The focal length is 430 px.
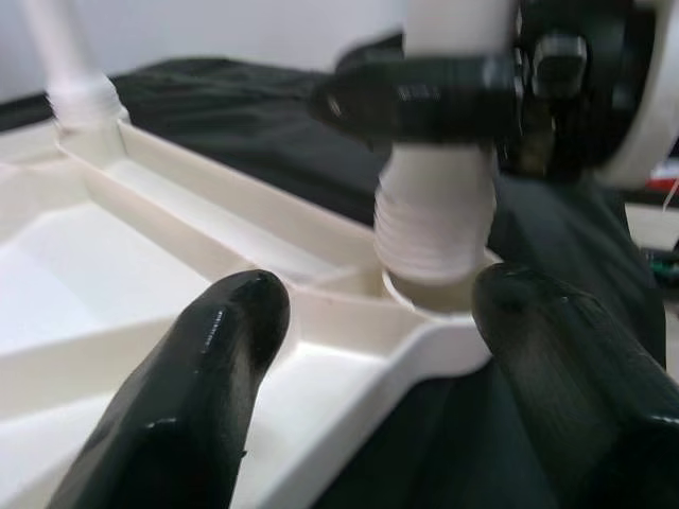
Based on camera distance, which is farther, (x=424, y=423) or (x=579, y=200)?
(x=579, y=200)

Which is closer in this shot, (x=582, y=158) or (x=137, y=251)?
(x=582, y=158)

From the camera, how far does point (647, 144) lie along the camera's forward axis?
0.117 m

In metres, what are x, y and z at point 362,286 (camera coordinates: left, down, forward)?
(-0.008, 0.019, 0.205)

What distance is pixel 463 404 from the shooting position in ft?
0.554

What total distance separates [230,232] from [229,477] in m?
0.209

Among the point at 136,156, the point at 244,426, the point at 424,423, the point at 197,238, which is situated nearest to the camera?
the point at 244,426

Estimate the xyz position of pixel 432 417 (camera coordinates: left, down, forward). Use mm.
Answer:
(-33, 66, 164)

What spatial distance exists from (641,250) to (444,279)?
0.565 ft

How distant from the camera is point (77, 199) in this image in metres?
0.295

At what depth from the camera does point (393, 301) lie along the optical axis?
0.190 m

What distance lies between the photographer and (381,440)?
0.156 metres

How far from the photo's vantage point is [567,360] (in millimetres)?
65

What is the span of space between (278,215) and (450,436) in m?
0.155

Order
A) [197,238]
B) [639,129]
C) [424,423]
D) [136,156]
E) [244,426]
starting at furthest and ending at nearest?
1. [136,156]
2. [197,238]
3. [424,423]
4. [639,129]
5. [244,426]

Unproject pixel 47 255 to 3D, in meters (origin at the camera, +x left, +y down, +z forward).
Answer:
(0.172, 0.005, 0.247)

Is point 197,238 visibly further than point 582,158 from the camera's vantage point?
Yes

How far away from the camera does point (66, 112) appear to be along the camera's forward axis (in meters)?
0.307

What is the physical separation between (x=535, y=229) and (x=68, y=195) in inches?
12.26

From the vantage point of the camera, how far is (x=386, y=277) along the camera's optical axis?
7.63 inches

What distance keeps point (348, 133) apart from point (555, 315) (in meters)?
0.096

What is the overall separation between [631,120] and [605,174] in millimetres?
20

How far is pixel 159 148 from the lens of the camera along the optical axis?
320mm
